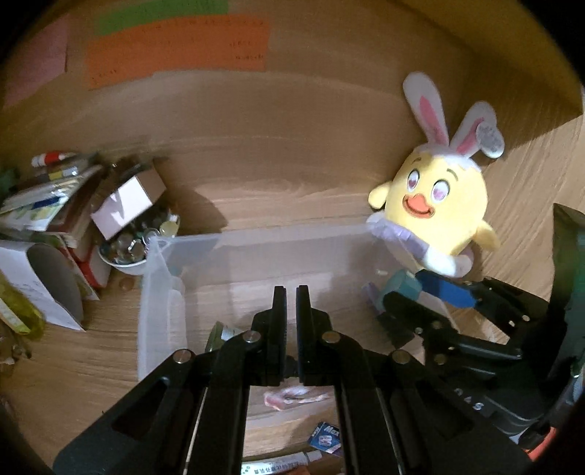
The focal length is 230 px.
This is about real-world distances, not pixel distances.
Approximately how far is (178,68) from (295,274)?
0.888ft

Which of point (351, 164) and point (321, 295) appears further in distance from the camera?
point (351, 164)

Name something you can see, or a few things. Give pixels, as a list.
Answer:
- pinkish cord (292, 396)

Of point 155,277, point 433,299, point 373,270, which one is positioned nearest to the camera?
point 155,277

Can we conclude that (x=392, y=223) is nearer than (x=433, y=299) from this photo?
No

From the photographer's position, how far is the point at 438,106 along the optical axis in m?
0.217

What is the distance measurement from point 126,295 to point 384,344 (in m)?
0.304

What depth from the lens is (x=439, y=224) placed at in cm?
22.9

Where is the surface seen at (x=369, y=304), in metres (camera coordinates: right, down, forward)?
(0.093, 0.082, 0.252)

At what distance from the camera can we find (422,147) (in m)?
0.257

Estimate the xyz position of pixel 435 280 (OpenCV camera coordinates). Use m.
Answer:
(0.117, 0.036, 0.154)

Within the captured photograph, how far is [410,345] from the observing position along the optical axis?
0.668ft

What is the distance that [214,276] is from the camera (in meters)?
0.233

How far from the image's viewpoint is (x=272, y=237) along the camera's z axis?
21.6 cm

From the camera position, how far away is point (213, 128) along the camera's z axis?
0.220 metres

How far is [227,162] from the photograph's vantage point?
25.5 centimetres

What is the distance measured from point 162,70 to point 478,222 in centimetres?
40.7

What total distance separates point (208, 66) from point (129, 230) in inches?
7.44
